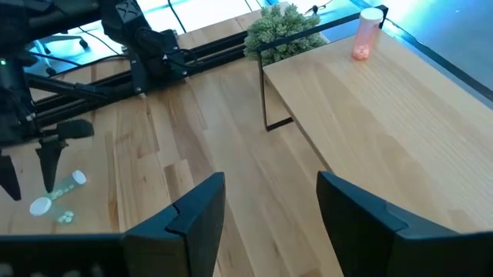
Operator: Put a dot at the midpoint of the pink bottle @ column 372, row 15 and the round white cap @ column 40, row 207: is the round white cap @ column 40, row 207 to the dot's left or right?
Robot: left
Operator: If the round white cap @ column 40, row 207 were pulled directly toward the pink bottle @ column 372, row 15, would it move to the right or left in the image?
Robot: right
Operator: Reading the photo row by row from the bottom, which of the round white cap @ column 40, row 207 or the pink bottle @ column 372, row 15 would you reach first?
Robot: the round white cap
